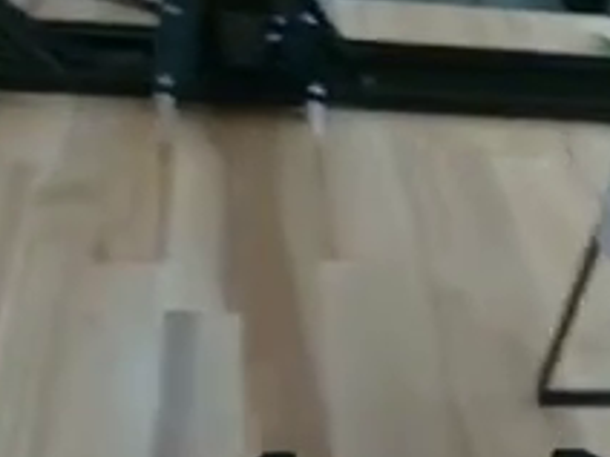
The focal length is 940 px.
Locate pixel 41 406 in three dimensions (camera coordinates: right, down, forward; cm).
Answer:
(-12.9, 8.8, 45.7)

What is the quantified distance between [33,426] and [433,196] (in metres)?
0.304

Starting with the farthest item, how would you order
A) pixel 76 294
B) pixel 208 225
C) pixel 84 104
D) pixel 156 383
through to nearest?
pixel 84 104
pixel 208 225
pixel 76 294
pixel 156 383

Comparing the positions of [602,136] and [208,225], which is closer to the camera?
[208,225]

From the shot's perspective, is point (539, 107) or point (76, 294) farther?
point (539, 107)

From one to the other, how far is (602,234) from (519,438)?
167 mm

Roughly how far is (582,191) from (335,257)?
0.197 m

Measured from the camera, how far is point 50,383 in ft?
1.540

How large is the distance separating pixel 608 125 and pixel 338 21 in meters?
0.236

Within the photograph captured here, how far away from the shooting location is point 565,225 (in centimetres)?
61.4

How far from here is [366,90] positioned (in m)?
0.700

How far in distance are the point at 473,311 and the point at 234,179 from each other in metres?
0.184

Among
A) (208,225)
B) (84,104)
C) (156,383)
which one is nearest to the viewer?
(156,383)

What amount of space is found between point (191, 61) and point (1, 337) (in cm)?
26.9

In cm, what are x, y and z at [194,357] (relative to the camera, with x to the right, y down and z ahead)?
(-5.8, 6.9, 49.2)

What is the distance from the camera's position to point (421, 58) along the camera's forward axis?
74.2 centimetres

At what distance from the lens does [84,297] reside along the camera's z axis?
20.50 inches

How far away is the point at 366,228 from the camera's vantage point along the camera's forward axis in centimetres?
59.2

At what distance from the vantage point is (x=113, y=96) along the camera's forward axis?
68.3cm

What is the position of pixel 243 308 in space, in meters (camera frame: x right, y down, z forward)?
(-0.034, 0.046, 0.525)

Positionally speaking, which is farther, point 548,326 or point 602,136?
point 602,136

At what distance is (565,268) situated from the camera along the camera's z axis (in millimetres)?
579

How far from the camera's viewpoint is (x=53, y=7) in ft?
2.484
